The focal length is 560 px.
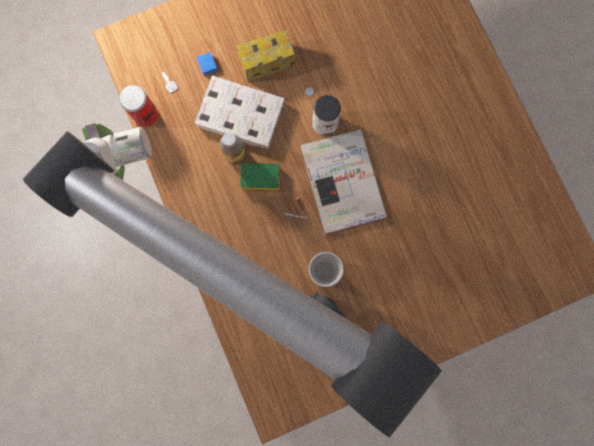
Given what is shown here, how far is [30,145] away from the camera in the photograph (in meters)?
2.132

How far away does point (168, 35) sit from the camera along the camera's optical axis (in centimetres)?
150.5

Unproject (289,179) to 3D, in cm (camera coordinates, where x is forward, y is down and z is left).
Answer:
(145.1, -11.2, 2.0)

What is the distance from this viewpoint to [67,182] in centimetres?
82.4

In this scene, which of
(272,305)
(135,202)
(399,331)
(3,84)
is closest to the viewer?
(272,305)

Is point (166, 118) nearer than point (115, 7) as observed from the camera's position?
Yes

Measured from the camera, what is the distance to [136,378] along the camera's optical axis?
6.602 ft

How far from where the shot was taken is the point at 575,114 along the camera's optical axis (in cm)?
214.7

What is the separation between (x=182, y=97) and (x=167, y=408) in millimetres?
1124

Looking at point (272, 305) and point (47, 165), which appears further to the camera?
point (47, 165)

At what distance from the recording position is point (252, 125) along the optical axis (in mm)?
1438

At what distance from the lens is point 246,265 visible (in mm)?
730

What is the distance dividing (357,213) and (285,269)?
9.06 inches

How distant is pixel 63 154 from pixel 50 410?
1.496m

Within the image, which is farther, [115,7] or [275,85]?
[115,7]

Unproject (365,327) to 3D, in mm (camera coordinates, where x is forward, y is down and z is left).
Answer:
(1398, 259, -170)

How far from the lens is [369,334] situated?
0.682m

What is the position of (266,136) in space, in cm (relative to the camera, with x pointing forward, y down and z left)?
(143.4, -22.0, 7.7)

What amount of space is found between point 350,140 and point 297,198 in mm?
202

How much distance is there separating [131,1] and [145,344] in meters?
1.321

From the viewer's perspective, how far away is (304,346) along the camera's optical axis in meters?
0.677

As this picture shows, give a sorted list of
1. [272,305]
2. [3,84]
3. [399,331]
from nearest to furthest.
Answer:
[272,305] → [399,331] → [3,84]

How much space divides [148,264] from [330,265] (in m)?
0.907
